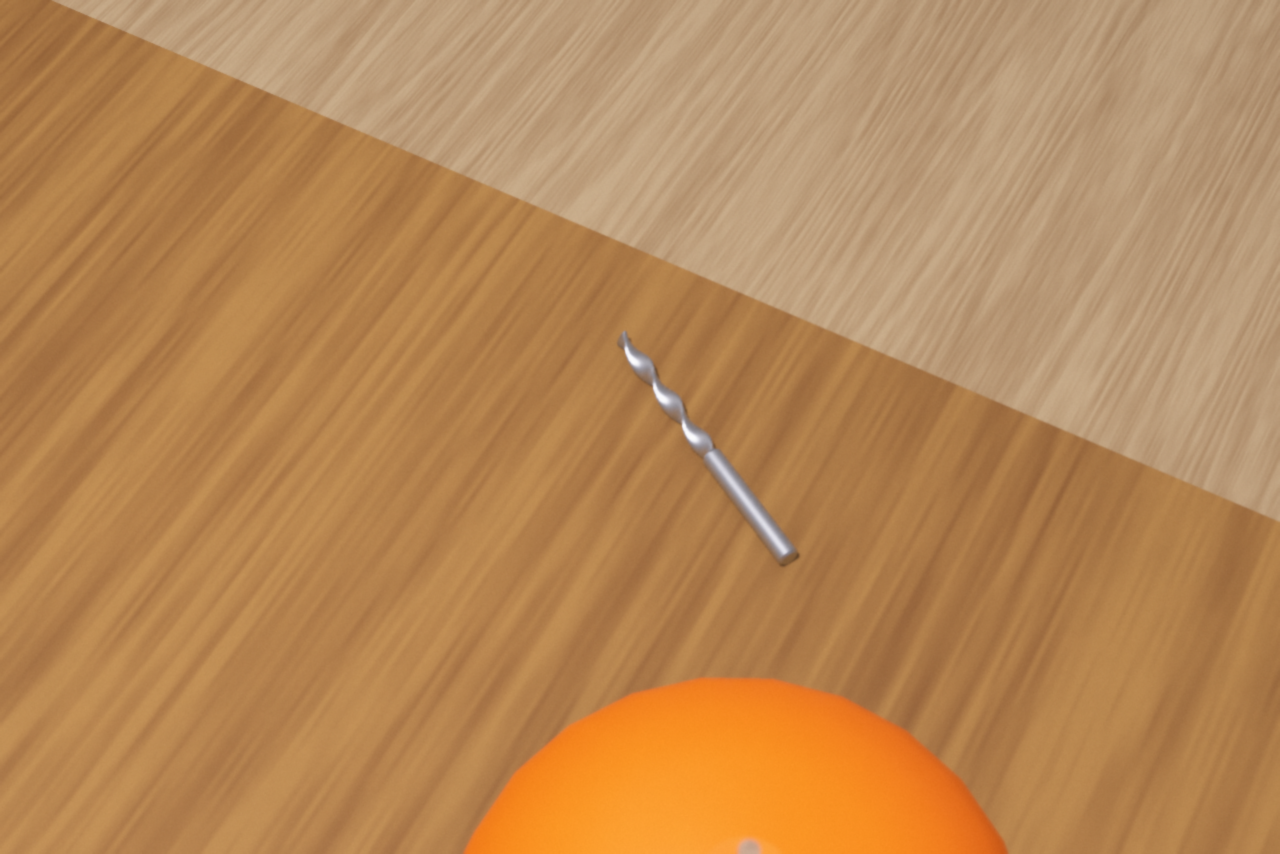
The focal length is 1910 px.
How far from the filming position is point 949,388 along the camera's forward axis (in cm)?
33.5

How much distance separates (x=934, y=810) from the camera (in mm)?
227

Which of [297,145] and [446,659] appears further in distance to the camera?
[297,145]

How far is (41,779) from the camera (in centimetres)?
29.6

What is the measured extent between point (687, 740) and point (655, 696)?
0.52 inches

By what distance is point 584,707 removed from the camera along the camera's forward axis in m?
0.302

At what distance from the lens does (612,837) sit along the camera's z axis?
8.63 inches

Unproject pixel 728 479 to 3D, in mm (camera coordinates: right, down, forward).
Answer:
(15, 9, 321)

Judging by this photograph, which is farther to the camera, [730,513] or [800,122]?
[800,122]

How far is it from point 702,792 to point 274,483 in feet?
0.425

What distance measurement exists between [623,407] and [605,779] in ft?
0.382

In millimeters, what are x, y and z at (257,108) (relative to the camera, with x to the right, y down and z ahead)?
(-74, -62, 373)

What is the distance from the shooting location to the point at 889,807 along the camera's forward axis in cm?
22.3

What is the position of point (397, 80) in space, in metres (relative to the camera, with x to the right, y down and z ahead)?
(-0.048, -0.068, 0.377)

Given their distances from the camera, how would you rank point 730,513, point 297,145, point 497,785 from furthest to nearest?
point 297,145 → point 730,513 → point 497,785

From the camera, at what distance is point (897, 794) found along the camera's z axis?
0.739ft

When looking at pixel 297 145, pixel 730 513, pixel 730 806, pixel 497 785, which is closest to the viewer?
pixel 730 806

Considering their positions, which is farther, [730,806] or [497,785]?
[497,785]

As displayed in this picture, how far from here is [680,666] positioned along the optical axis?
1.004 feet

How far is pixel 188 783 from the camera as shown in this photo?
0.296 m

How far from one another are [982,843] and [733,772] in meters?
0.032

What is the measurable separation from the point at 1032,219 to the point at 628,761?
0.168 meters
